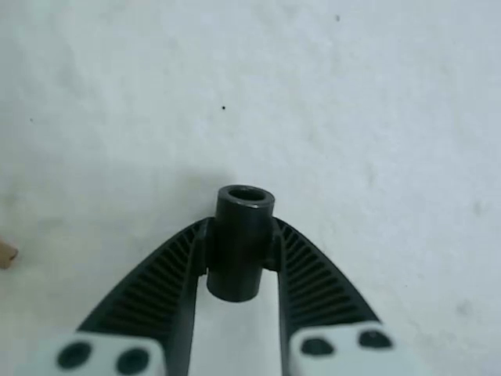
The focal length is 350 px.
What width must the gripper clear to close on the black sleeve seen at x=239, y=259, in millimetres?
21 millimetres.
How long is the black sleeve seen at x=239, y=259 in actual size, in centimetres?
4.4 centimetres.
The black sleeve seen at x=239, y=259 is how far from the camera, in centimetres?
12.6 centimetres.
